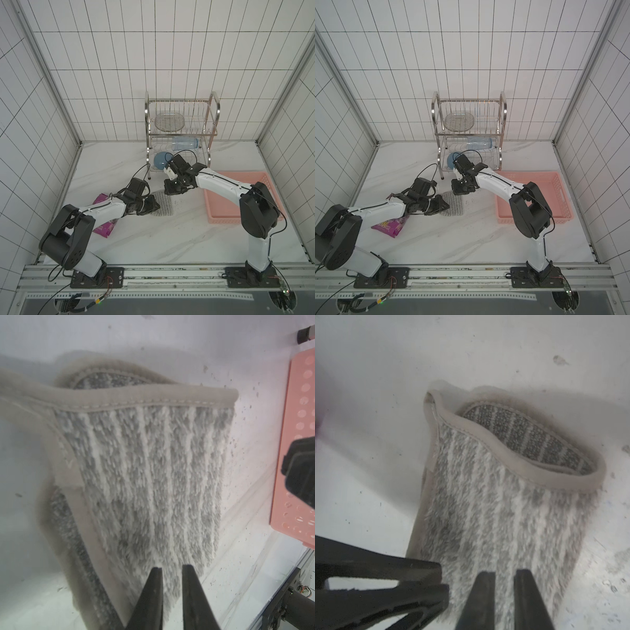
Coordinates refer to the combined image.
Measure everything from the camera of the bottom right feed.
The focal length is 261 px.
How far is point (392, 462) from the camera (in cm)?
21.1
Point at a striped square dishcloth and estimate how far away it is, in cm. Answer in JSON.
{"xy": [505, 501], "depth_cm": 16.1}
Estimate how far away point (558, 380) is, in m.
0.151
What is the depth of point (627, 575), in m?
0.151
